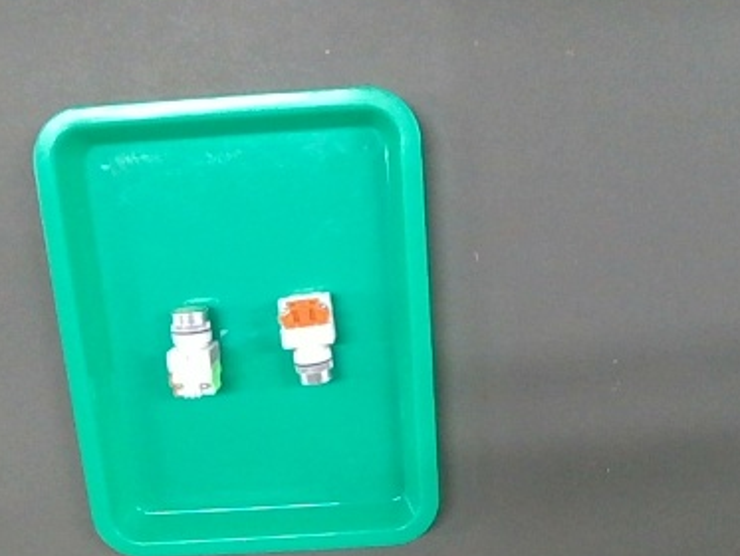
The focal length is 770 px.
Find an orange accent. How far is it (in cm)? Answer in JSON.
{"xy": [304, 314], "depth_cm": 54.3}
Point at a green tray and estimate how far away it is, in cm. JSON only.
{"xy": [229, 205], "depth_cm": 55.4}
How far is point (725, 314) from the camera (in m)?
0.570
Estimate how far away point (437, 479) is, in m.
0.578
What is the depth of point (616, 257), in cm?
56.1
